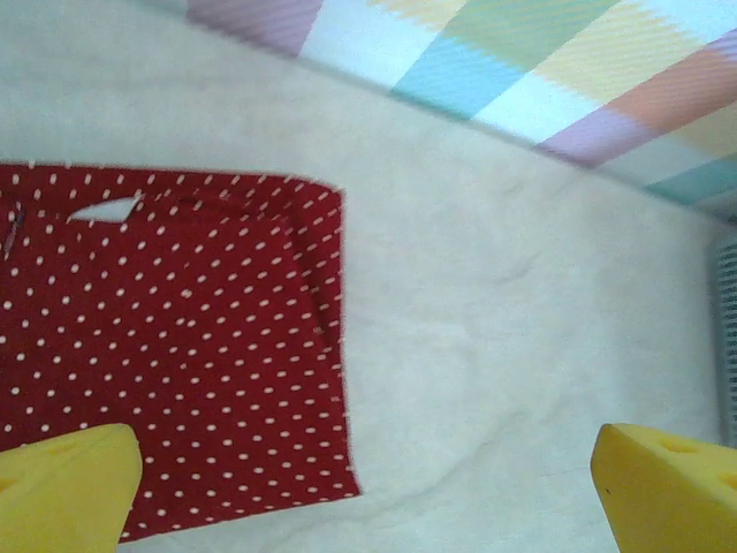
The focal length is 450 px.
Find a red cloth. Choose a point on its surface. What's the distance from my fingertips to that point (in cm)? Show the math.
Where the fingertips would meet: pixel (365, 449), depth ~ 9.3 cm
Red cloth: pixel (182, 323), depth ~ 25.8 cm
Forward = object depth - fingertip depth = 25.8 - 9.3 = 16.5 cm
Right of the fingertips ~ -10.3 cm
Down from the fingertips ~ -0.9 cm
Distance = sqrt(forward**2 + right**2 + down**2) = sqrt(16.5**2 + (-10.3)**2 + (-0.9)**2) = 19.5 cm
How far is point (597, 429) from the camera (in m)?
0.444
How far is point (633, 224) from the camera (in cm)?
52.1
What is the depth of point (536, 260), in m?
0.447
